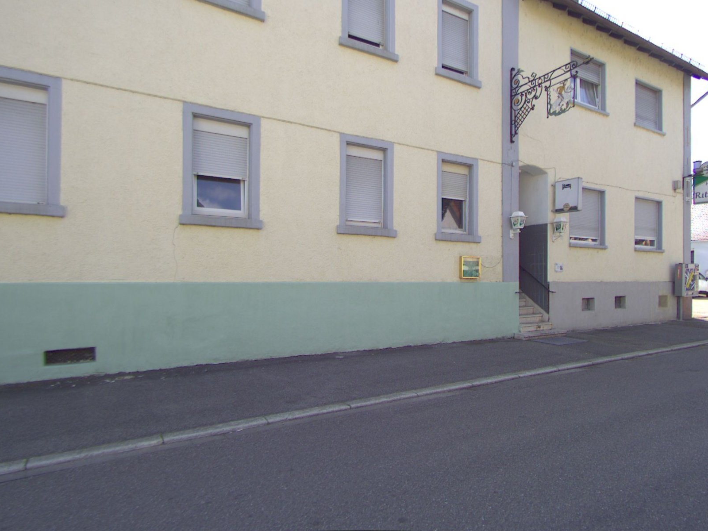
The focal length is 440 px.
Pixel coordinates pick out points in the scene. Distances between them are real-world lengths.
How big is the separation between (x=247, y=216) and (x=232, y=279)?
3.32 feet

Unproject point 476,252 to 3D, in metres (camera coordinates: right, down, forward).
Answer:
(2.77, -0.28, 9.73)

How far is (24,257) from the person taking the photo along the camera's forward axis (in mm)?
5802

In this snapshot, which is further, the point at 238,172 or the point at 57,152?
the point at 238,172

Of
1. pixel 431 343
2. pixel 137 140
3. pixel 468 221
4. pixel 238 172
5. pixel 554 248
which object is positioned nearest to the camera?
pixel 137 140

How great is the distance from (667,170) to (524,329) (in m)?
8.95

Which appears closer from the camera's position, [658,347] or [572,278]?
[658,347]

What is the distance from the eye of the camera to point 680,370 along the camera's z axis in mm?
6780

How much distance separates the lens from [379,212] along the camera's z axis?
865 cm

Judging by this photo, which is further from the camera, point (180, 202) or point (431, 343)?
point (431, 343)

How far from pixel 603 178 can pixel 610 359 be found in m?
6.44

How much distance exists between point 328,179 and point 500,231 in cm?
451

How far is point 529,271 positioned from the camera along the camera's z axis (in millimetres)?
11244

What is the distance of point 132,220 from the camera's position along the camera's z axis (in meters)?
6.42

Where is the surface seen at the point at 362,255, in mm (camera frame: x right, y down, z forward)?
(157, -192, 8265)

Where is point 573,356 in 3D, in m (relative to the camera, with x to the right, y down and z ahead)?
(3.98, 1.58, 7.77)

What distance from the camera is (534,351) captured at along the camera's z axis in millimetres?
8149

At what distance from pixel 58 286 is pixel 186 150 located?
2.52 meters

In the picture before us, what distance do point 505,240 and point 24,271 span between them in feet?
29.6

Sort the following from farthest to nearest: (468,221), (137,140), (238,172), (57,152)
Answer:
(468,221) → (238,172) → (137,140) → (57,152)

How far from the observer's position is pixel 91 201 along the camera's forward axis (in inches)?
243

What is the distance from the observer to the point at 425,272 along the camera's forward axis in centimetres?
901

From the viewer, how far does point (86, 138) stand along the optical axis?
612 cm
